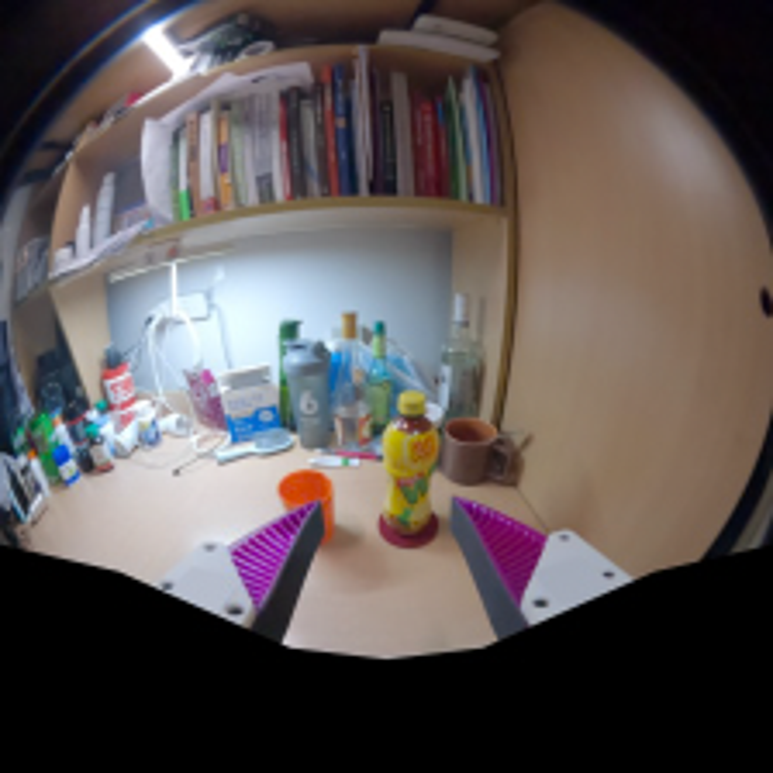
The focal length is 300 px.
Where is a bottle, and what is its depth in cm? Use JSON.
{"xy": [412, 443], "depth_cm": 33.5}
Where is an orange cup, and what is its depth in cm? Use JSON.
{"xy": [301, 488], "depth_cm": 40.9}
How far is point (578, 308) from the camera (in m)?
0.32
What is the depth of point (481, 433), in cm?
55.2
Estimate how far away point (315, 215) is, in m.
0.43
